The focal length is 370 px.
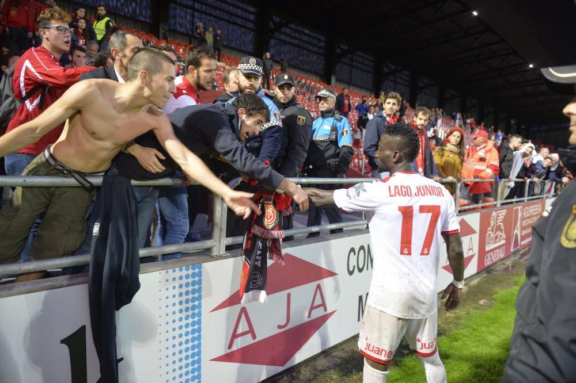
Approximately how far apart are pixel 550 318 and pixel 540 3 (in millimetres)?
15278

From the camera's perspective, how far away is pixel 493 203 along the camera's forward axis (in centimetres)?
679

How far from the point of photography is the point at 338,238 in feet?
12.0

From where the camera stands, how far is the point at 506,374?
1146 millimetres

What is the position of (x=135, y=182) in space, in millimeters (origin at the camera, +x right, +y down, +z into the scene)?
(-888, -52, 2146)

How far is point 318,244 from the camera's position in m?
3.42

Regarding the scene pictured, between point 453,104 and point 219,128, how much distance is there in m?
41.4

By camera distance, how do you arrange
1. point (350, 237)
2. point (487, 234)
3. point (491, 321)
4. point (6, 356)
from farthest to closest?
point (487, 234), point (491, 321), point (350, 237), point (6, 356)

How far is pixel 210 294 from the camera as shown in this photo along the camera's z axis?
2.56m

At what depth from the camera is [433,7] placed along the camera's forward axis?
20828 mm

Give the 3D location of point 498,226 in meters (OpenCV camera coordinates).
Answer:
(4.18, 0.69, 7.34)

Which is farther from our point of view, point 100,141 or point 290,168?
point 290,168

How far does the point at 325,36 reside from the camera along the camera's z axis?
23.3 metres

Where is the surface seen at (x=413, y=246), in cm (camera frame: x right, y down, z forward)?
(76, 34, 223)

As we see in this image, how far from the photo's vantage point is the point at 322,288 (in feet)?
11.4

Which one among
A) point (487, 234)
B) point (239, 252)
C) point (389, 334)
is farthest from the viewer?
point (487, 234)

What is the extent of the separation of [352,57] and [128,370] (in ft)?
86.8

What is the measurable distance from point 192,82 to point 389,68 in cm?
2775

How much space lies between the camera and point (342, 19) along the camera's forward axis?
72.3ft

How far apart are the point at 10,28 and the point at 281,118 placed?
6.90 m

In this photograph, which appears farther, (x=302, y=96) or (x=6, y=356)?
(x=302, y=96)

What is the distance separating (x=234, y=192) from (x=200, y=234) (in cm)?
359

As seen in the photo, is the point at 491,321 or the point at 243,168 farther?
the point at 491,321
